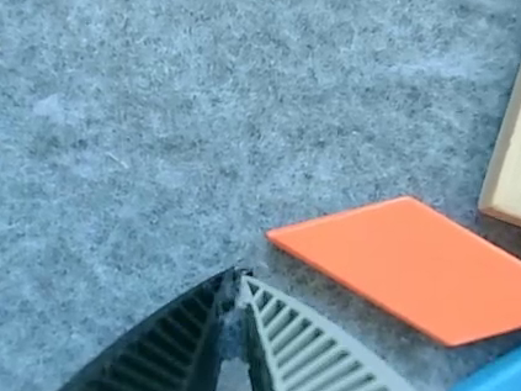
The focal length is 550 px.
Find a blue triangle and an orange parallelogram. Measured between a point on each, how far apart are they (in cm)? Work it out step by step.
Blue triangle: pixel (516, 387), depth ≈ 12.2 cm
Orange parallelogram: pixel (420, 265), depth ≈ 12.4 cm
Difference across the image ≈ 3.3 cm
Depth difference = 12.4 - 12.2 = 0.2 cm
Distance = √(difference across the image² + depth difference²) = √(3.3² + 0.2²) = 3.3 cm
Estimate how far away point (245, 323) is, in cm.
11.5
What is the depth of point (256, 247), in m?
0.132
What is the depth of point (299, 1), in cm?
13.7
